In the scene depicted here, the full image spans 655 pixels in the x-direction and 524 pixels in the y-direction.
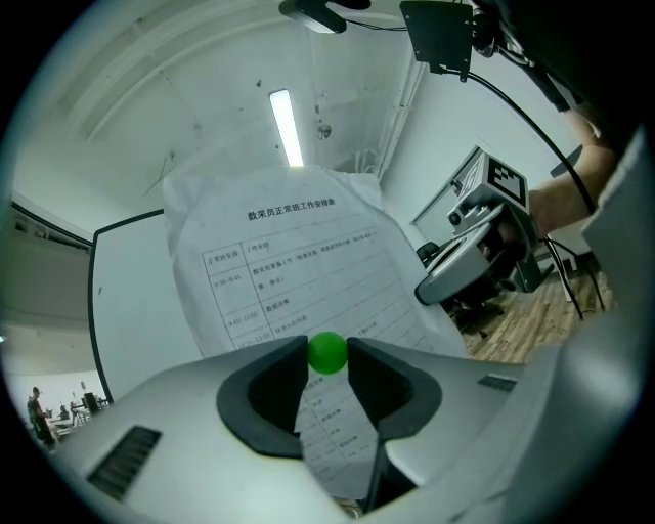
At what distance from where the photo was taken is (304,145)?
2.151 meters

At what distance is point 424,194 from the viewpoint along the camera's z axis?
260.3 centimetres

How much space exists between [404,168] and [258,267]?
352.7 centimetres

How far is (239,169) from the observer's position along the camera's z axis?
205.4cm

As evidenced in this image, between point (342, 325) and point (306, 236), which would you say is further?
point (306, 236)

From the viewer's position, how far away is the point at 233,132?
1.498m

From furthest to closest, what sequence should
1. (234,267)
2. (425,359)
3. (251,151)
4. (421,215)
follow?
(421,215), (251,151), (234,267), (425,359)

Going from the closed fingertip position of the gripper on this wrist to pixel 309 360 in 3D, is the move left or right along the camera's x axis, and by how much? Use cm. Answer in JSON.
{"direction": "left", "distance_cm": 2.2}

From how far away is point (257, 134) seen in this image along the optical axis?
171.0 centimetres

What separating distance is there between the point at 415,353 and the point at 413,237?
3604mm

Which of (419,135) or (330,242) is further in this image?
(419,135)

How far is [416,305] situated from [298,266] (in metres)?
0.121

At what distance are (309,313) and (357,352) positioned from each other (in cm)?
4.6

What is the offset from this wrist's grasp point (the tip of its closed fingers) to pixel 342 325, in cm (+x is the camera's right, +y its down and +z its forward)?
(0.4, -0.1, 0.9)

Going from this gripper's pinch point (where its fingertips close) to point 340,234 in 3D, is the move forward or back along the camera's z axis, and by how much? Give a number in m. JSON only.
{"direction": "forward", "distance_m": 0.041}

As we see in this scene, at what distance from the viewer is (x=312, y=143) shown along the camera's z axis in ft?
7.168

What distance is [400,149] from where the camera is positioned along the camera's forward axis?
2.461m

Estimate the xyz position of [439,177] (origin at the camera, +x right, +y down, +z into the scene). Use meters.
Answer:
(1.959, -1.471, 2.158)

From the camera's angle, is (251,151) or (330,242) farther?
(251,151)

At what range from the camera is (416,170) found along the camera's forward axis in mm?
2456

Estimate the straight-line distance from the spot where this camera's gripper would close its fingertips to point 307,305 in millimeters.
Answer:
31

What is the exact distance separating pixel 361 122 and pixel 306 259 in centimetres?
325.0

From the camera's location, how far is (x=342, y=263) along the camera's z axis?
13.9 centimetres

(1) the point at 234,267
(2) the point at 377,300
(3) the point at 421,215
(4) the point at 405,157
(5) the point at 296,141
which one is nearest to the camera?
(1) the point at 234,267

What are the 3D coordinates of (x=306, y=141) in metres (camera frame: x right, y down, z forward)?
(-0.336, -1.920, 2.099)

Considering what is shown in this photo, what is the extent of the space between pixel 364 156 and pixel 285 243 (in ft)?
10.627

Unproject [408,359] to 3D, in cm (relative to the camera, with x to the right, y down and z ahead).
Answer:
(4.2, 5.1, 6.6)
